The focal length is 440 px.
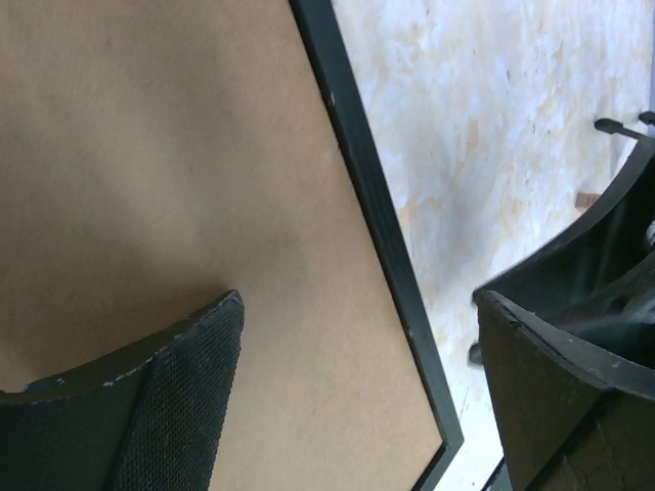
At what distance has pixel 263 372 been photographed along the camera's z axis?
0.578 feet

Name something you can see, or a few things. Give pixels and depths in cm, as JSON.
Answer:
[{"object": "brown backing", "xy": [122, 152], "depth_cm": 13.3}]

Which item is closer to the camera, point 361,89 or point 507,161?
point 361,89

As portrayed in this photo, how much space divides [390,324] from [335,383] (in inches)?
1.68

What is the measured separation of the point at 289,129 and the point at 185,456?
11.6 cm

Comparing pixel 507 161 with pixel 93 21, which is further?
pixel 507 161

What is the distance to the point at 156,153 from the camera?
140 millimetres

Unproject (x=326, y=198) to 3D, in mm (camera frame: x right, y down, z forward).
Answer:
(0, -20, 187)

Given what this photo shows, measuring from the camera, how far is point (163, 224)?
0.473 feet

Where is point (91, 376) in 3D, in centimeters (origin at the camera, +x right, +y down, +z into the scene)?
(-4.2, 2.3, 8.1)

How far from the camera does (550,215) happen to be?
1.186 ft

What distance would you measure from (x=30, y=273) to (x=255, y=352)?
3.12 inches

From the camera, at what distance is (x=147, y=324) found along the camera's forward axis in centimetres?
14.2

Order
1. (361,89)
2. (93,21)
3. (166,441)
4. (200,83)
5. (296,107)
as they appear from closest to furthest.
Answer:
(166,441) < (93,21) < (200,83) < (296,107) < (361,89)

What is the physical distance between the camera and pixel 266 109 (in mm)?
163

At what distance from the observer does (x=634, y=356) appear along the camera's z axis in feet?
0.569

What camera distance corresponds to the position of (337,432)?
0.204 metres

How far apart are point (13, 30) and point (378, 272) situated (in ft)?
0.514
